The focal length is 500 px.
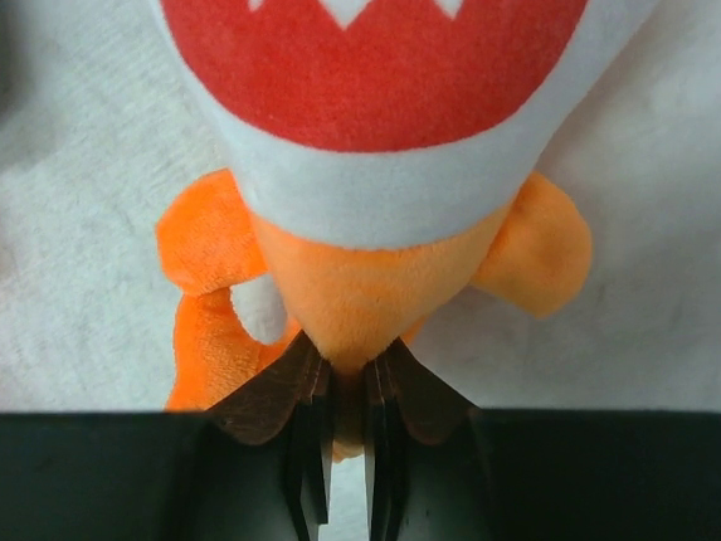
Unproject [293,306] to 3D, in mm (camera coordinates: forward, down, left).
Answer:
(111, 8, 15)

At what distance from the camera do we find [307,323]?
0.364 ft

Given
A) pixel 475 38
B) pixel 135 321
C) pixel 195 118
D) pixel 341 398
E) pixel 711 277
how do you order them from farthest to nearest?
pixel 135 321
pixel 195 118
pixel 711 277
pixel 341 398
pixel 475 38

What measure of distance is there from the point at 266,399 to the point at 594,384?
0.119m

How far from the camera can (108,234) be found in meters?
0.204

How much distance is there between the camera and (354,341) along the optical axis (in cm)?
11.0

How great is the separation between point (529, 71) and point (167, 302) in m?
0.166

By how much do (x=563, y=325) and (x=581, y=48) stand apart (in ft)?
0.319

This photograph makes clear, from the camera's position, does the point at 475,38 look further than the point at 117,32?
No

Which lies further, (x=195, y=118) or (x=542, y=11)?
(x=195, y=118)

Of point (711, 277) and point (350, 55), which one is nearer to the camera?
point (350, 55)

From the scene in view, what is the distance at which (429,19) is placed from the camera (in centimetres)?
7.4

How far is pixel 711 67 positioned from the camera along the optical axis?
0.139 metres

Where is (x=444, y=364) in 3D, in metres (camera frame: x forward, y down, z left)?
(0.172, 0.032, -0.029)

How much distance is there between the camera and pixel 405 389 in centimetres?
9.0

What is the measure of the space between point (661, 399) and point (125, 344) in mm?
202

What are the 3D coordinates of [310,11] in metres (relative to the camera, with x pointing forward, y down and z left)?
(0.074, -0.039, 0.008)

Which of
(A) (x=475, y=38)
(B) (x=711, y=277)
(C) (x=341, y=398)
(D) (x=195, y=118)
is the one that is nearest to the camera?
(A) (x=475, y=38)

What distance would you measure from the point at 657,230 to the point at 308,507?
0.426 feet

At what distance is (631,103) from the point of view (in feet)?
0.479

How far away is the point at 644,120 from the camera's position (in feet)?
0.477

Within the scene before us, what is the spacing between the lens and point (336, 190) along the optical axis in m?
0.088

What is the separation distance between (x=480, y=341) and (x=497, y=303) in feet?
0.047
